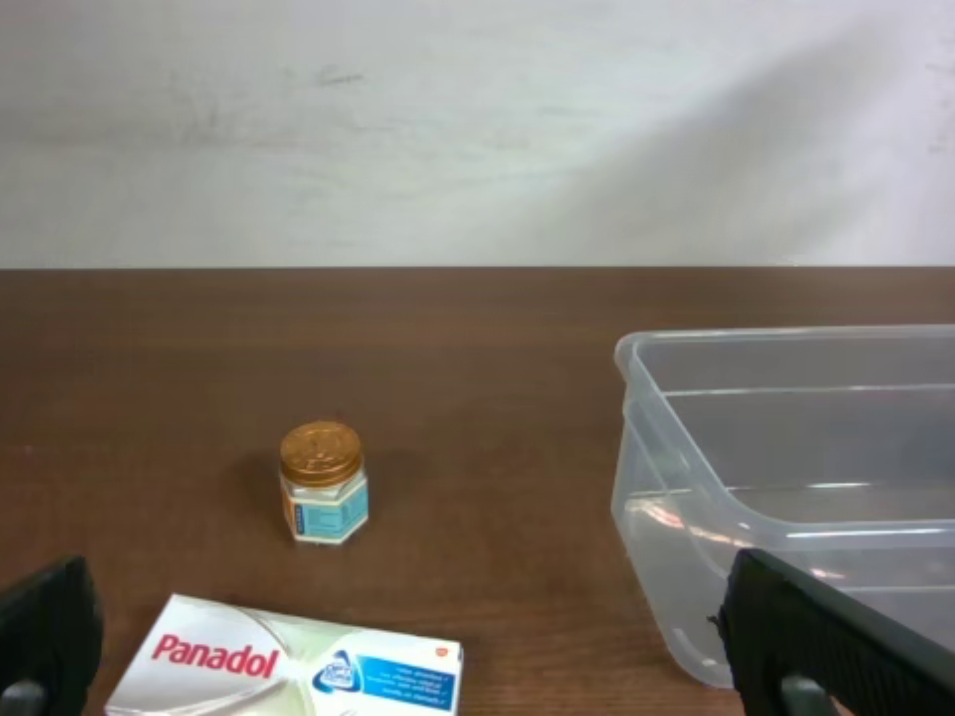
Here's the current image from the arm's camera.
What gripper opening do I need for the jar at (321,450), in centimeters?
4.1 cm.
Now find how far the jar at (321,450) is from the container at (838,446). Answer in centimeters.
28.0 cm.
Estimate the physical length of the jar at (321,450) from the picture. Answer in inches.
2.4 in.
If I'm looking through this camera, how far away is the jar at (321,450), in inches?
12.1 in.
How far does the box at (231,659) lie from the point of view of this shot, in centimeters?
23.8 cm.
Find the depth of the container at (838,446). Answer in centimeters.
35.1 cm.
